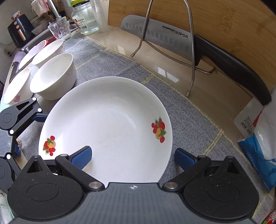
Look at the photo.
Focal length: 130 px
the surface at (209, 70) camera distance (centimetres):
21.0
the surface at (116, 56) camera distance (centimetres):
26.3
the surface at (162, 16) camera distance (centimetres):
15.2
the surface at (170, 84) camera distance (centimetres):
20.2
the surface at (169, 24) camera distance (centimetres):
14.9
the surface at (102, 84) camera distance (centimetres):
18.5
